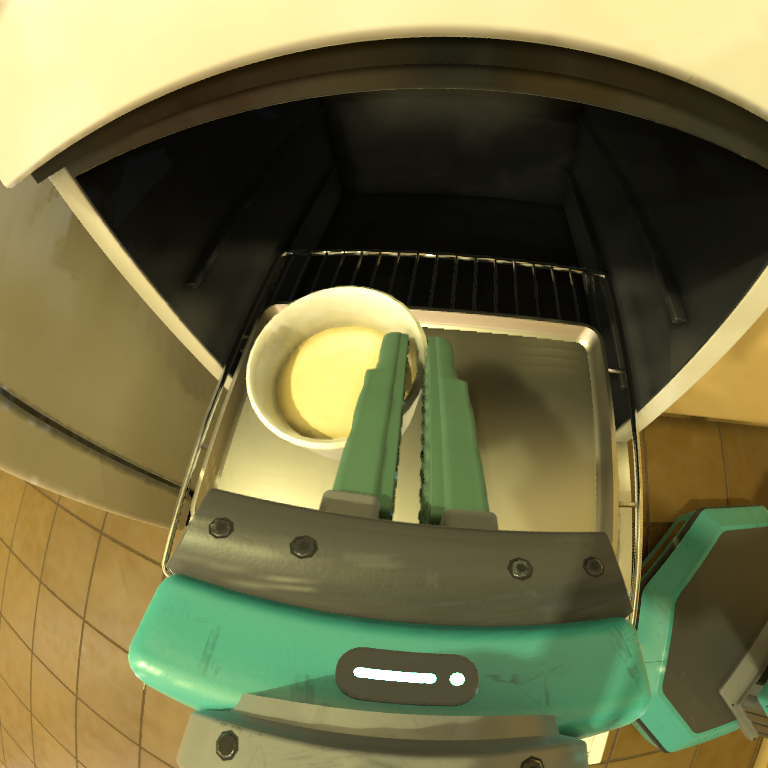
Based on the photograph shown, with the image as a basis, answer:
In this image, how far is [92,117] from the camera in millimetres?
99

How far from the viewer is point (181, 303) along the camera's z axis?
0.321m

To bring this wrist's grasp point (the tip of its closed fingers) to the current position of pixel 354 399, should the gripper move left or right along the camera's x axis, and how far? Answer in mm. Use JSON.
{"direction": "left", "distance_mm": 29}

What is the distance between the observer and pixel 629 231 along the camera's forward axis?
0.339 meters

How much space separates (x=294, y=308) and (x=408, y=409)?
79mm

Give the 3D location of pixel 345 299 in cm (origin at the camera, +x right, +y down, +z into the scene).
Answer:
(-1.9, -4.3, 18.1)

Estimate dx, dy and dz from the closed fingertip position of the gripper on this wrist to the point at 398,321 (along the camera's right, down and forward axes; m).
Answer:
(-0.008, -0.015, 0.007)

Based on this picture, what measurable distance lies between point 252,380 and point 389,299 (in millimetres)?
74

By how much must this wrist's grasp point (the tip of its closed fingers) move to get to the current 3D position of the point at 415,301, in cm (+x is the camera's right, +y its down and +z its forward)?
(3.3, -10.9, 37.2)

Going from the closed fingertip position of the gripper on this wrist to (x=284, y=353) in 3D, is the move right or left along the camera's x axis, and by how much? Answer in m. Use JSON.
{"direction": "left", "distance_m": 0.067}

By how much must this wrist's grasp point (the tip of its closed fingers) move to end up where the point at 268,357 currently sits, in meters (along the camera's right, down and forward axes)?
(-0.072, 0.002, 0.007)

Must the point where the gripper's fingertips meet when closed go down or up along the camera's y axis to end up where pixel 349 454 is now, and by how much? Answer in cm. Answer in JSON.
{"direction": "down", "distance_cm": 3.3}

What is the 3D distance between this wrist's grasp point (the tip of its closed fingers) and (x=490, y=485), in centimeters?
18.7

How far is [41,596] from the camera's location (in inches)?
23.20

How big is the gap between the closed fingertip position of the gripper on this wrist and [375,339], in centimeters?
3.1

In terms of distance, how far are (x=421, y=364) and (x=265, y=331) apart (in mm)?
78

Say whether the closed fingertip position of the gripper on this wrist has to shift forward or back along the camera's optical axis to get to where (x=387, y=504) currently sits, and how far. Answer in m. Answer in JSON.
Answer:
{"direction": "back", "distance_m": 0.088}

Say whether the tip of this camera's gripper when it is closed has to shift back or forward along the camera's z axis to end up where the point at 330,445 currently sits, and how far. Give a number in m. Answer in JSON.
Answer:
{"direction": "back", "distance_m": 0.026}

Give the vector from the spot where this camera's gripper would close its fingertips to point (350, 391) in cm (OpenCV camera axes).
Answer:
(-3.1, 1.9, 0.8)

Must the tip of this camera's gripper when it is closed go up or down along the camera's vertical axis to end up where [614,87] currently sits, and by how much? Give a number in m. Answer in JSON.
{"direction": "up", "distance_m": 0.107}
